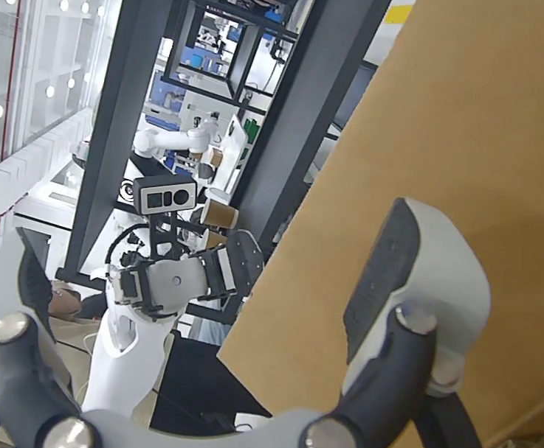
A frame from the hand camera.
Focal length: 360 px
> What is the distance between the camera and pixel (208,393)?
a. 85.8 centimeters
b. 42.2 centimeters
a
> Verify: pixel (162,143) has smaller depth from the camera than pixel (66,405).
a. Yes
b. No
b
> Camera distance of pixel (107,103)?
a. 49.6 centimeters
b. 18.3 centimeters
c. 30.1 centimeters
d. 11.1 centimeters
a
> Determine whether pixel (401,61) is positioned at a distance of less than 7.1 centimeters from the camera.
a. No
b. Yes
a
